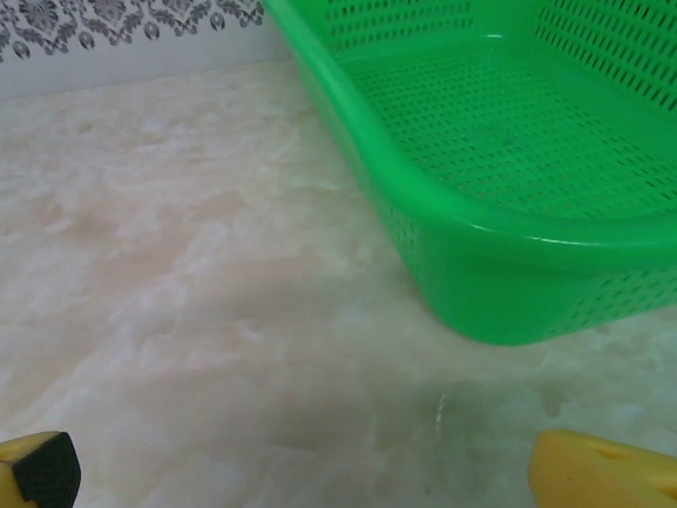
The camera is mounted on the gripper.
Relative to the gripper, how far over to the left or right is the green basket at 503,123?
right 14.4 cm
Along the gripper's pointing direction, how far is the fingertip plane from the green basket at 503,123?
27.1 cm
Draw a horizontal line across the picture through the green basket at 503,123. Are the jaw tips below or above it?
below
